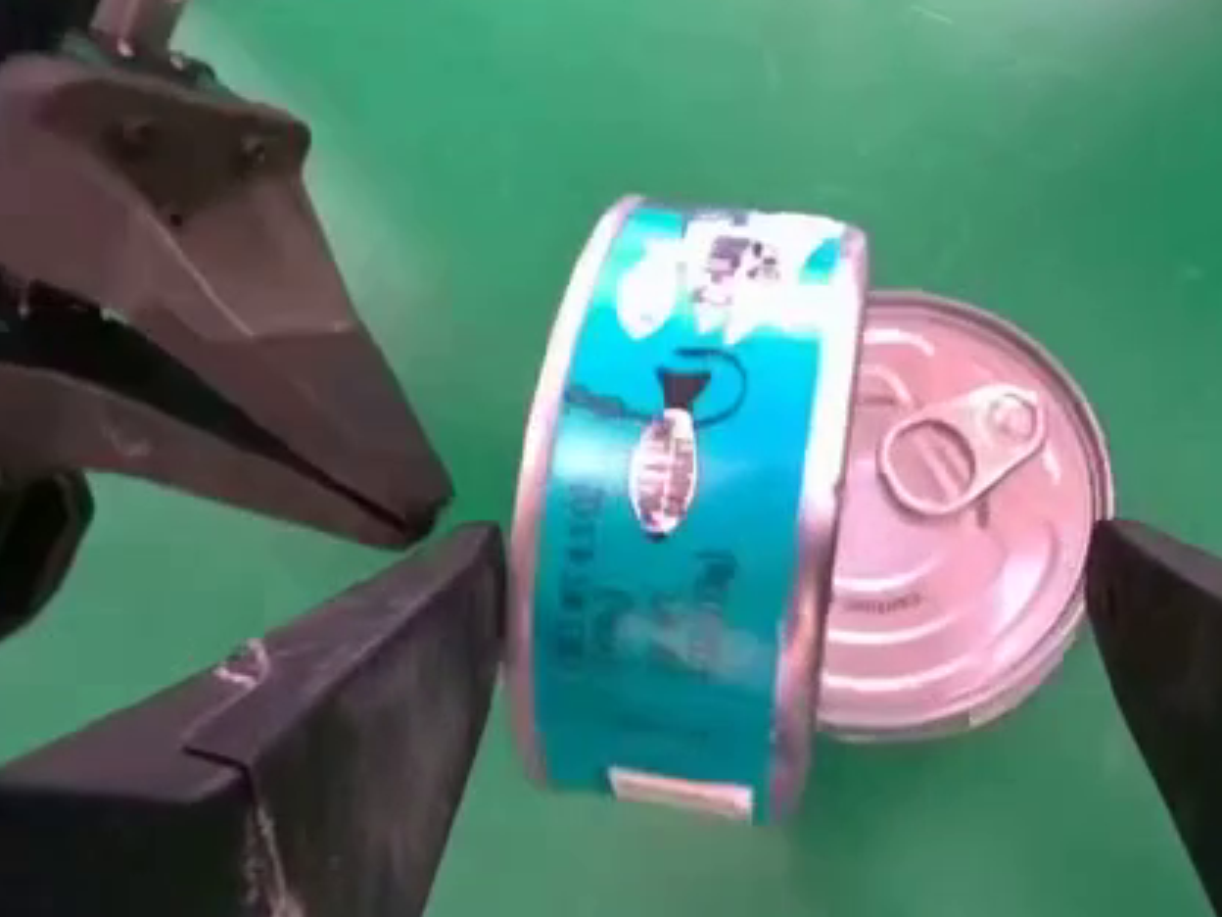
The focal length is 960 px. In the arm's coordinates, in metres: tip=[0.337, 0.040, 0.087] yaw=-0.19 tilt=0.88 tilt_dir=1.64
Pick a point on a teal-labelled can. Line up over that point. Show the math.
Teal-labelled can: at (691, 404)
Where the gripper would land: (820, 570)
Gap right in the image ≈ -0.010 m
Gap up in the image ≈ 0.014 m
Image right, in the arm's axes = (cos(yaw), sin(yaw)) = (cos(-0.19), sin(-0.19)) = (0.982, -0.189)
Image up, in the arm's axes = (-sin(yaw), cos(yaw)) = (0.189, 0.982)
Move = gap right * image right + gap up * image up = -0.010 * (0.982, -0.189) + 0.014 * (0.189, 0.982) = (-0.007, 0.016) m
Target = tip + move = (0.337, 0.040) + (-0.007, 0.016) = (0.330, 0.056) m
Distance to move = sqrt((-0.007)^2 + 0.016^2) = 0.017 m
Lined up to begin with (within 0.02 m)? 0.017 < 0.02, so yes
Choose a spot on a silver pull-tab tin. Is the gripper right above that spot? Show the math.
Silver pull-tab tin: at (991, 418)
Where the gripper would land: (820, 570)
Gap right in the image ≈ 0.020 m
Gap up in the image ≈ 0.049 m
Image right, in the arm's axes = (cos(yaw), sin(yaw)) = (cos(-0.19), sin(-0.19)) = (0.982, -0.189)
Image up, in the arm's axes = (-sin(yaw), cos(yaw)) = (0.189, 0.982)
Move = gap right * image right + gap up * image up = 0.020 * (0.982, -0.189) + 0.049 * (0.189, 0.982) = (0.029, 0.044) m
Target = tip + move = (0.337, 0.040) + (0.029, 0.044) = (0.366, 0.084) m
Distance to move = sqrt(0.029^2 + 0.044^2) = 0.053 m
Lined up (within 0.02 m)? 0.053 >= 0.02, so no
